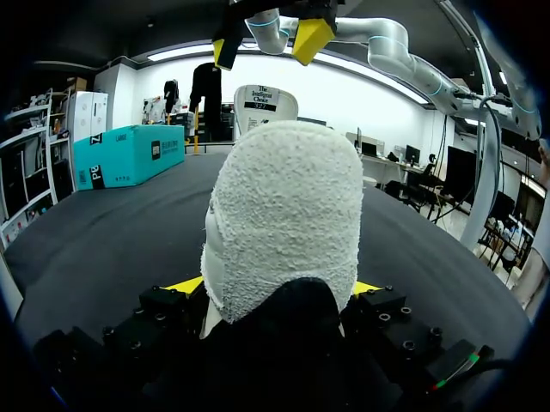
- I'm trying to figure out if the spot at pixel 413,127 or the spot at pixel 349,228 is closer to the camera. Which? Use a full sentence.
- Comparing the spot at pixel 413,127 and the spot at pixel 349,228, the smaller distance from the camera belongs to the spot at pixel 349,228.
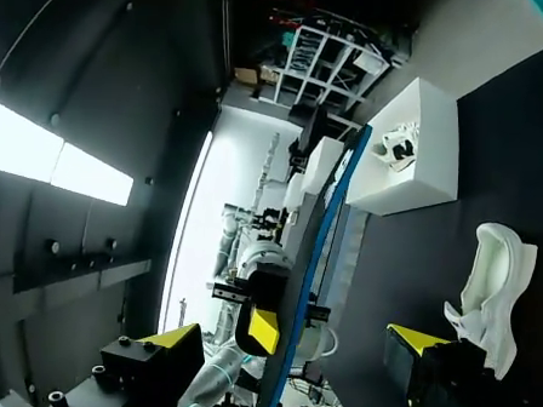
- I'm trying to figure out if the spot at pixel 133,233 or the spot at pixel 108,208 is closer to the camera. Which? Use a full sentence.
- Comparing the spot at pixel 133,233 and the spot at pixel 108,208, the smaller distance from the camera belongs to the spot at pixel 108,208.
